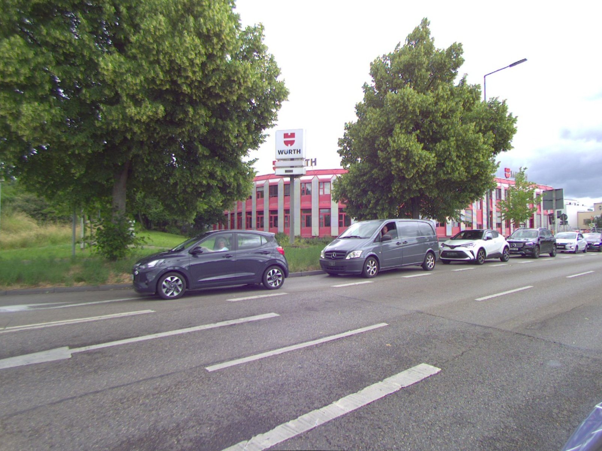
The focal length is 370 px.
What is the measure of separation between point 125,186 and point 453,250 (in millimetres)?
13160

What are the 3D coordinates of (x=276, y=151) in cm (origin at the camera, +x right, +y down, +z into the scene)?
(-179, -525, 2731)

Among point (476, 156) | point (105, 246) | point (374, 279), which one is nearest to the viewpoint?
point (374, 279)

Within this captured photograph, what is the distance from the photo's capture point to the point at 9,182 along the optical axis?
10.9 metres

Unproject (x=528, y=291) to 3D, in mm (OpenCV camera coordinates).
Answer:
(5224, 1471, 8513)

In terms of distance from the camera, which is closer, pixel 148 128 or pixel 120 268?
pixel 148 128

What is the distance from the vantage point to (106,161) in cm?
1128

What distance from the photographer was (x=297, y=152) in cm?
2685

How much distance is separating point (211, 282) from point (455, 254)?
11.7 metres

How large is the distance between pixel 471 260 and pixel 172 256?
12.6 meters

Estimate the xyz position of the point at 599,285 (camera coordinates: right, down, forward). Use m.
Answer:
(7.62, 1.48, 9.41)

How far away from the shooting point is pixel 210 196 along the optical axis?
1178 centimetres

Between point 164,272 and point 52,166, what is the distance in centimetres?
657

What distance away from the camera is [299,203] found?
41078mm

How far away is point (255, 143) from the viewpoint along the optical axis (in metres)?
12.4

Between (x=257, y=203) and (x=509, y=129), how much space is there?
3069cm

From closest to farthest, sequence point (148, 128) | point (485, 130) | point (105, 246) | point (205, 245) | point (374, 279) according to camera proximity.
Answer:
point (205, 245)
point (148, 128)
point (374, 279)
point (105, 246)
point (485, 130)

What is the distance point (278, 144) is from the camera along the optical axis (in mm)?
27236

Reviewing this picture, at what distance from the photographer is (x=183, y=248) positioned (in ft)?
28.2

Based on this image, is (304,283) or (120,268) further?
(120,268)

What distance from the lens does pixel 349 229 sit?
13078 millimetres

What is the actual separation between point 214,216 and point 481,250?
112ft

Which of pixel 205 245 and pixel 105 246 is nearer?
pixel 205 245
